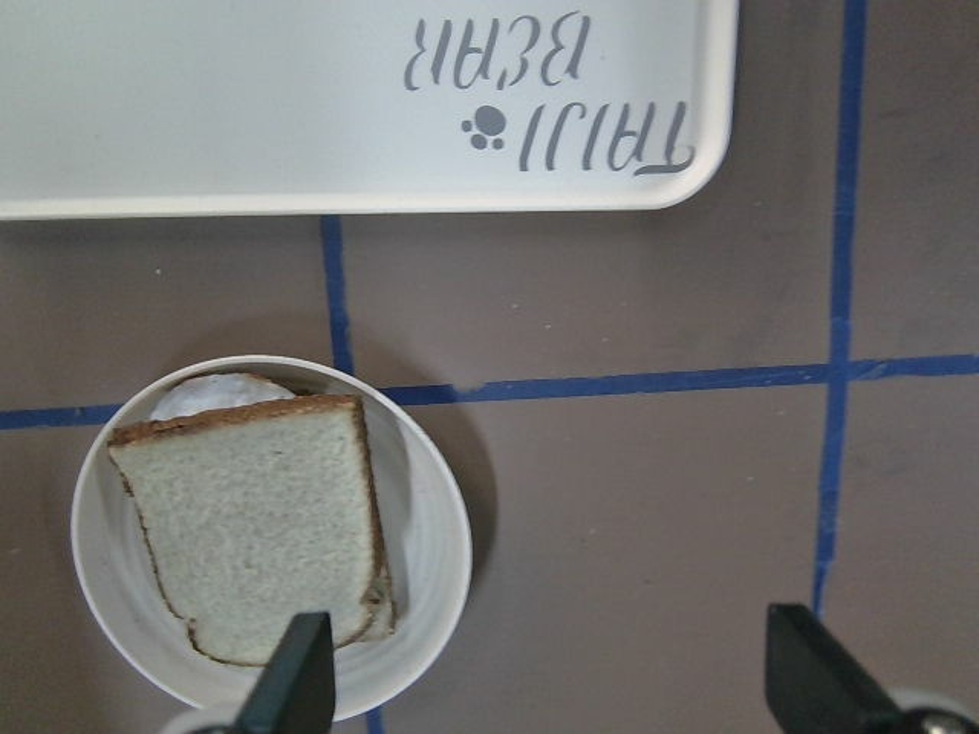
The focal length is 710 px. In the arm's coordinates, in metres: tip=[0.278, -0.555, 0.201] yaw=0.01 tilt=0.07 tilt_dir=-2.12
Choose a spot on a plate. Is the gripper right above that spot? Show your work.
Plate: at (419, 500)
Going straight down, the gripper lands at: (532, 419)
Error right in the picture ~ -0.059 m
Error up in the picture ~ -0.041 m
Picture right, in the arm's axes = (cos(yaw), sin(yaw)) = (cos(0.01), sin(0.01)) = (1.000, 0.010)
Picture up, in the arm's axes = (-sin(yaw), cos(yaw)) = (-0.010, 1.000)
Move = error right * picture right + error up * picture up = -0.059 * (1.000, 0.010) + (-0.041) * (-0.010, 1.000) = (-0.059, -0.042) m
Goal = tip + move = (0.278, -0.555) + (-0.059, -0.042) = (0.219, -0.597) m
Length of the move = sqrt((-0.059)**2 + (-0.042)**2) = 0.072 m
Lined up (within 0.02 m)? 0.072 >= 0.02, so no
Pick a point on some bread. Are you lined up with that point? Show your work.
Bread: at (256, 503)
Going straight down, the gripper lands at: (532, 419)
Error right in the picture ~ -0.130 m
Error up in the picture ~ -0.029 m
Picture right, in the arm's axes = (cos(yaw), sin(yaw)) = (cos(0.01), sin(0.01)) = (1.000, 0.010)
Picture up, in the arm's axes = (-sin(yaw), cos(yaw)) = (-0.010, 1.000)
Move = error right * picture right + error up * picture up = -0.130 * (1.000, 0.010) + (-0.029) * (-0.010, 1.000) = (-0.130, -0.030) m
Goal = tip + move = (0.278, -0.555) + (-0.130, -0.030) = (0.148, -0.585) m
Length of the move = sqrt((-0.130)**2 + (-0.030)**2) = 0.133 m
Lined up (within 0.02 m)? 0.133 >= 0.02, so no
